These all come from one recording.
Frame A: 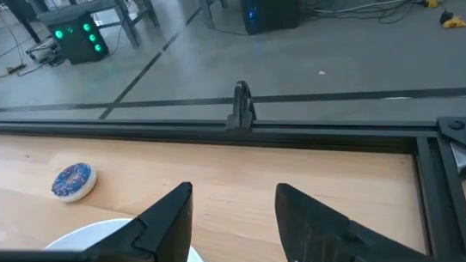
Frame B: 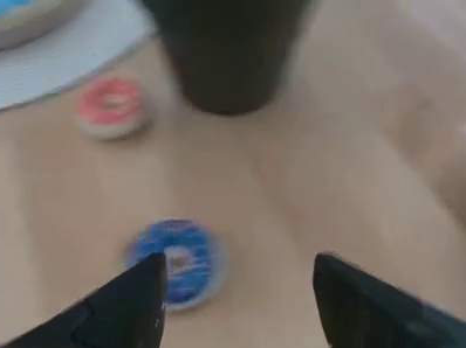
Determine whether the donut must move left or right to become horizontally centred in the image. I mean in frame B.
right

